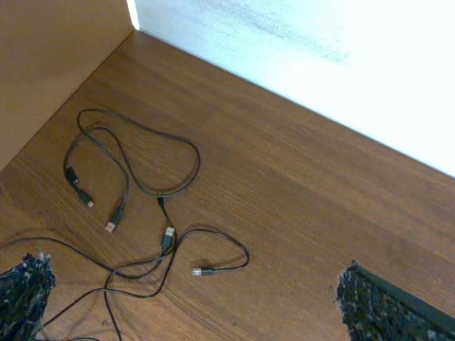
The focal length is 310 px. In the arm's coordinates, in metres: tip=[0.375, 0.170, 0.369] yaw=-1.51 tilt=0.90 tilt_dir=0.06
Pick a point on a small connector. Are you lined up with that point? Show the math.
Small connector: at (201, 271)
Where the gripper would land, going straight down: (197, 308)
Gap right in the image ~ 0.004 m
Gap up in the image ~ 0.051 m
Image right, in the arm's axes = (cos(yaw), sin(yaw)) = (cos(-1.51), sin(-1.51)) = (0.061, -0.998)
Image up, in the arm's axes = (-sin(yaw), cos(yaw)) = (0.998, 0.061)
Move = gap right * image right + gap up * image up = 0.004 * (0.061, -0.998) + 0.051 * (0.998, 0.061) = (0.051, -0.001) m
New position = tip + move = (0.375, 0.170) + (0.051, -0.001) = (0.426, 0.169) m
Distance to move = sqrt(0.051**2 + (-0.001)**2) = 0.051 m
Lined up (within 0.02 m)? 0.051 >= 0.02, so no
